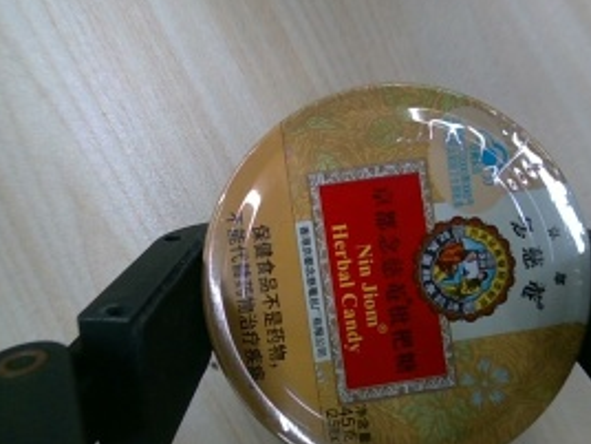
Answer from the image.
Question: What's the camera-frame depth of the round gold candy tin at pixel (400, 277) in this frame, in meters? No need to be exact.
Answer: 0.08 m

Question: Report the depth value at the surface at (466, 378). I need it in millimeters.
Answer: 78 mm

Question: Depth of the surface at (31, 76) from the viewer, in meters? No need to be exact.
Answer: 0.13 m

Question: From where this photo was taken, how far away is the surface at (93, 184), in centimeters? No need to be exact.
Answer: 13 cm

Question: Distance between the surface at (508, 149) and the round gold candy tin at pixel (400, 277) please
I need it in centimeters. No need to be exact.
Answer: 3 cm

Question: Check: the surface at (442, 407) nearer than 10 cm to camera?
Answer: yes

